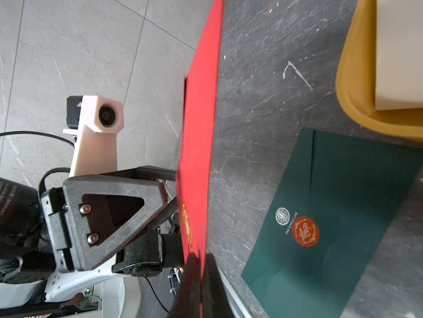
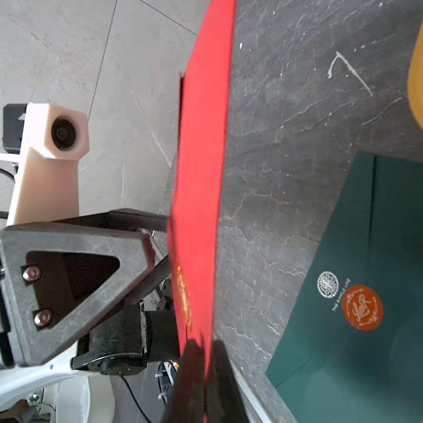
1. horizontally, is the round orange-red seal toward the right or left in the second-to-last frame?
Right.
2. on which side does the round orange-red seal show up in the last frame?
Right.
